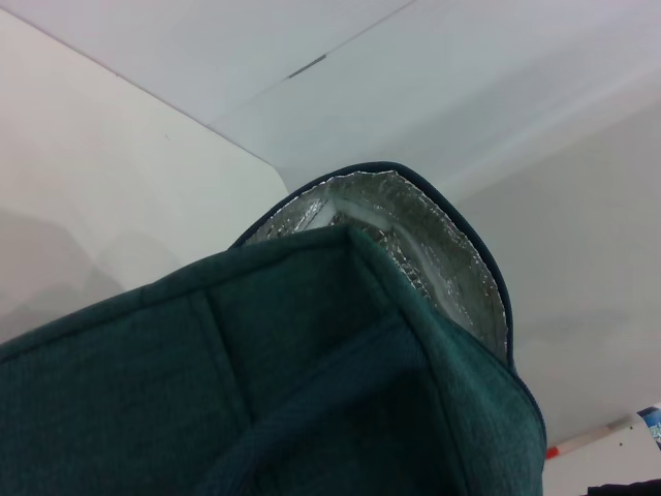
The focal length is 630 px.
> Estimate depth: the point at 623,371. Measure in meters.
Depth: 1.397 meters.
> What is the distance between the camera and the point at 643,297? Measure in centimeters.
Close to 138.6 centimeters.
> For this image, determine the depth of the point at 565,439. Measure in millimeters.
About 1420 millimeters from the camera.
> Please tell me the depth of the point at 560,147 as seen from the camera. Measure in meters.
I'd say 1.376 meters.
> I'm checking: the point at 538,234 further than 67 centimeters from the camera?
yes
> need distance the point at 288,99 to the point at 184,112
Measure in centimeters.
Approximately 11.5 centimeters.
